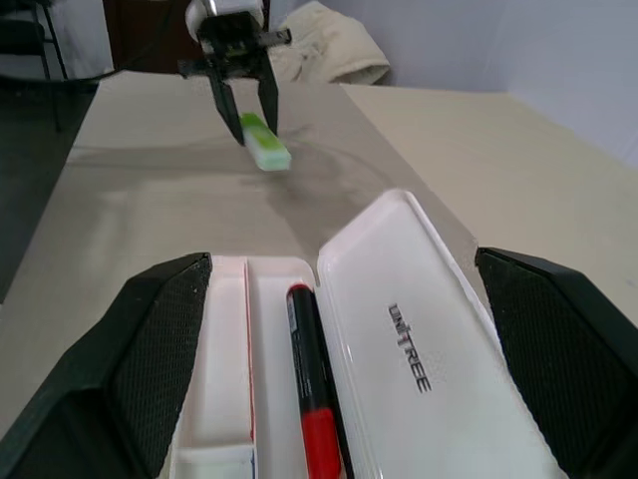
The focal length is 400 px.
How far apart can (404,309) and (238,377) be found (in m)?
0.105

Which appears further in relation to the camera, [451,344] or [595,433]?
[451,344]

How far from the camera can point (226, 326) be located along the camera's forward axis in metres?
0.259

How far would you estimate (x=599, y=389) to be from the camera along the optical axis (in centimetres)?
6.1

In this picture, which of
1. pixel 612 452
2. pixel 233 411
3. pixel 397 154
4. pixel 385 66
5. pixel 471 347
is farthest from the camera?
pixel 385 66

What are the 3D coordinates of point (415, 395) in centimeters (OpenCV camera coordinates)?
(4.8, 7.5, 18.6)

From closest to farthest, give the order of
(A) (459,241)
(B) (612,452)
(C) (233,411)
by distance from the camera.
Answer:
(B) (612,452) → (C) (233,411) → (A) (459,241)

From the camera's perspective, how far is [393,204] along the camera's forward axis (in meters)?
0.253

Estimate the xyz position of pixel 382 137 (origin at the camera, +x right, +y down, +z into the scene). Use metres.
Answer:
(0.092, -0.136, 0.527)

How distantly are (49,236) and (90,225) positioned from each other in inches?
1.16

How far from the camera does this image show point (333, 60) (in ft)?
3.346

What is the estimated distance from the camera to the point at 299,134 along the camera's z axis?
19.68 inches

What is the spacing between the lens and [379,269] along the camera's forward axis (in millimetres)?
240

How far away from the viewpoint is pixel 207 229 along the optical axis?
1.094 ft

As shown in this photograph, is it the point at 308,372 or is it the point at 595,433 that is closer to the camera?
the point at 595,433

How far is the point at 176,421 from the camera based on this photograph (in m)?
0.076

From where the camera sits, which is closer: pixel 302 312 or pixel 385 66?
pixel 302 312

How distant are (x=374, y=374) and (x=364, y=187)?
247 millimetres

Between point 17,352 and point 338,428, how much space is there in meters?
0.191

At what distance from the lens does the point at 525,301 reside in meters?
0.080

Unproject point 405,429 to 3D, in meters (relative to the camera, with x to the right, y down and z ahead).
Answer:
(0.043, 0.090, 0.183)

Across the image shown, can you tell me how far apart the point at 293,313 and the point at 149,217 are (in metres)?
0.164

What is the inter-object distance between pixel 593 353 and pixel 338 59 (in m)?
1.066
